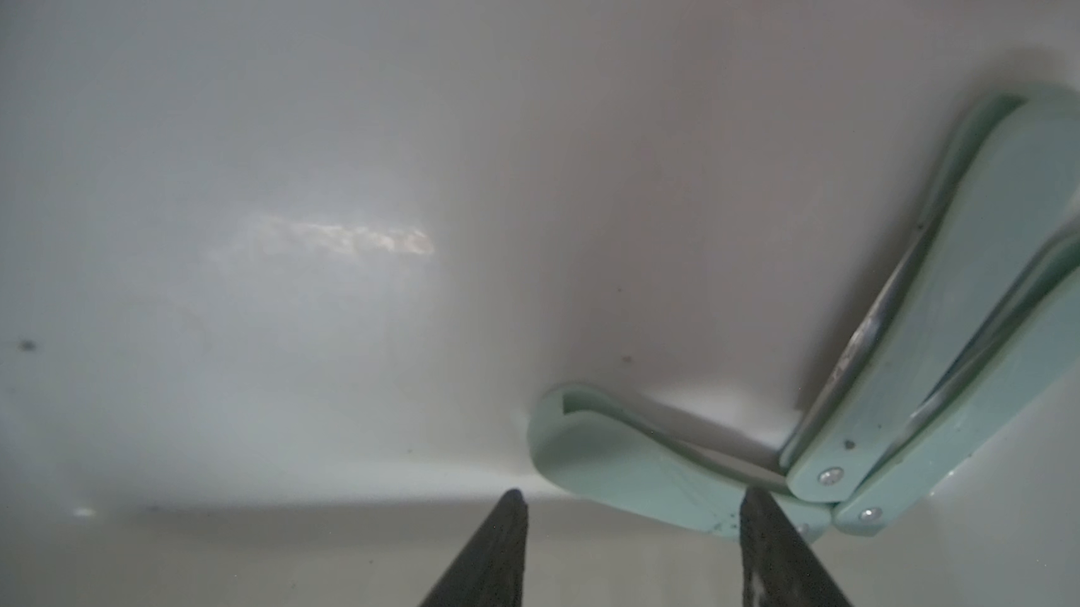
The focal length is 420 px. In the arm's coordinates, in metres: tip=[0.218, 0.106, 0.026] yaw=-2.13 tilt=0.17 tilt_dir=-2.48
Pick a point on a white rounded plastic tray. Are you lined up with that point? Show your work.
White rounded plastic tray: pixel (237, 140)
Going straight down, the gripper lands at: (609, 470)
Offset right in the image ≈ -0.054 m
Offset up in the image ≈ 0.076 m
Image right, in the arm's axes = (cos(yaw), sin(yaw)) = (cos(-2.13), sin(-2.13)) = (-0.531, -0.848)
Image up, in the arm's axes = (-sin(yaw), cos(yaw)) = (0.848, -0.531)
Move = offset right × image right + offset up × image up = -0.054 × (-0.531, -0.848) + 0.076 × (0.848, -0.531) = (0.093, 0.005) m
Target = tip + move = (0.218, 0.106) + (0.093, 0.005) = (0.311, 0.111) m
Distance to move = √(0.093² + 0.005²) = 0.093 m
Lined up (within 0.02 m)? 0.093 ≥ 0.02, so no
